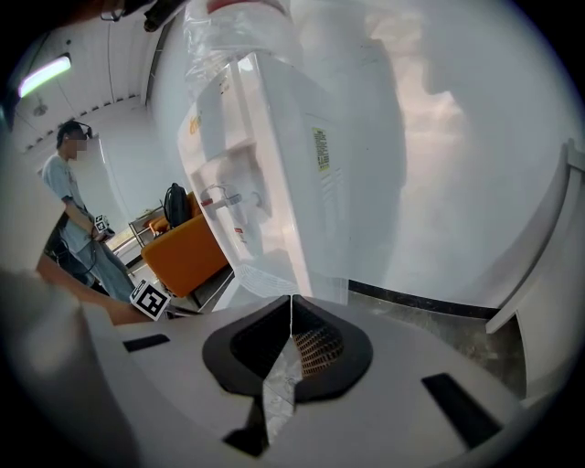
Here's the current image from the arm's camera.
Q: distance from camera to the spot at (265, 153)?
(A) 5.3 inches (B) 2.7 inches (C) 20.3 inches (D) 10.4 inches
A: A
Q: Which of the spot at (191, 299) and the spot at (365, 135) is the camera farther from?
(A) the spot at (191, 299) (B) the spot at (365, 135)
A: A
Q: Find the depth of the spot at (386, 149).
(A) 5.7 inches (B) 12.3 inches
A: B
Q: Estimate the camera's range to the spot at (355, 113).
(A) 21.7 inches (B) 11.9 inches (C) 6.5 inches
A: B
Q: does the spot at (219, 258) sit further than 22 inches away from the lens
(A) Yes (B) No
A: A
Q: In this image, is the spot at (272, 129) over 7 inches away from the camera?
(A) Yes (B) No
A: B
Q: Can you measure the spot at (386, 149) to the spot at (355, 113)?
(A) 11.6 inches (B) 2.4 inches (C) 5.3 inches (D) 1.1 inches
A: C
